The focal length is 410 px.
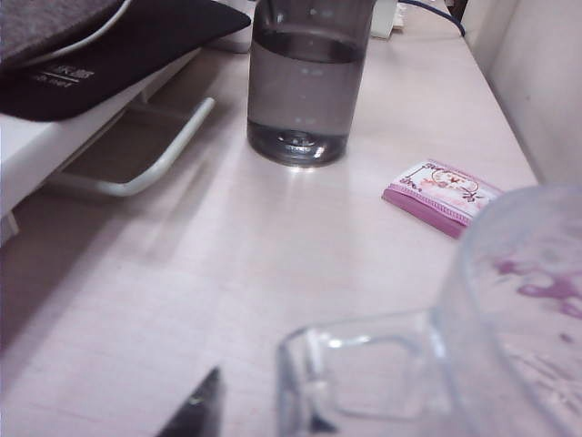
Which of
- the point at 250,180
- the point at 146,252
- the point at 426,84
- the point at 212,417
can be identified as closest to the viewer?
the point at 212,417

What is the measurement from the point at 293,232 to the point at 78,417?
122mm

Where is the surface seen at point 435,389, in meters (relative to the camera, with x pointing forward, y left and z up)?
(0.167, -0.055, -0.068)

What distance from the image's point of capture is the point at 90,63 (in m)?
0.20

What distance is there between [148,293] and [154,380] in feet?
0.13

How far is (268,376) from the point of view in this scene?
0.508 ft

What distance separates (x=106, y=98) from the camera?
18.0 cm

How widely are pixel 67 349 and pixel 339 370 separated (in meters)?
0.10

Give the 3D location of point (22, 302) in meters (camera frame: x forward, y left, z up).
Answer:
(0.166, 0.111, -0.033)

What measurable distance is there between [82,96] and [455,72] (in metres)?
0.39

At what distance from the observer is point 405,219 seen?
0.24 metres

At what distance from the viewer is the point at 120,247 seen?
0.20m

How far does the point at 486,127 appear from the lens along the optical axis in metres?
0.35

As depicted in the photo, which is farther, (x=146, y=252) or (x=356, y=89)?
(x=356, y=89)

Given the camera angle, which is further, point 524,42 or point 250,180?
point 524,42

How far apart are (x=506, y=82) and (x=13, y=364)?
51.8cm

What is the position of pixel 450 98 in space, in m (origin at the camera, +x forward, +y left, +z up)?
(0.391, -0.143, 0.114)

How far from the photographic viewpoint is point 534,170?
1.202 ft

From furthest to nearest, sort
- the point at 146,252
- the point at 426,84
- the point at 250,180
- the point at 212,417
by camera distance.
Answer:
the point at 426,84 > the point at 250,180 > the point at 146,252 > the point at 212,417

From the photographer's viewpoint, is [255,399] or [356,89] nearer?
[255,399]

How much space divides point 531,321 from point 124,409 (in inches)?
6.99

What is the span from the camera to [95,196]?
0.22m

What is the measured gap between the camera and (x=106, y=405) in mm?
140
